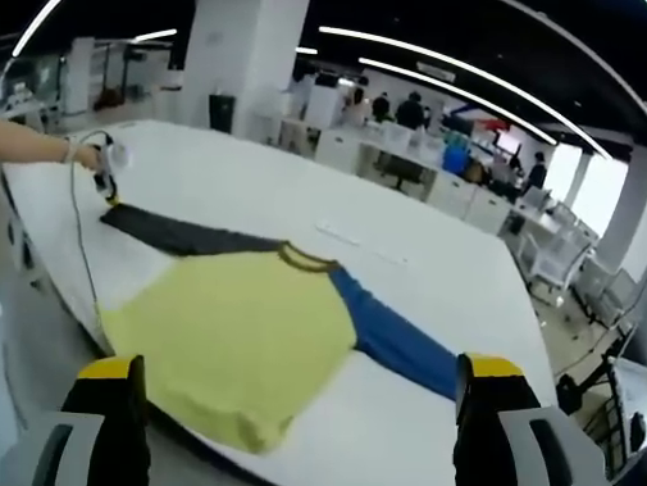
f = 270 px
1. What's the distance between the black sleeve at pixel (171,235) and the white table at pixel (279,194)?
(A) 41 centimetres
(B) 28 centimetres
A
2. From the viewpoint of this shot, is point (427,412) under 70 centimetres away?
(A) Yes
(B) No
A
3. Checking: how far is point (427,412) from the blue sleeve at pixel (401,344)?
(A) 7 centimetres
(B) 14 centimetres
B
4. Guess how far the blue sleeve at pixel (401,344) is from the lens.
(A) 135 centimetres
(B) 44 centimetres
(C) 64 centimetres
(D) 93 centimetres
B
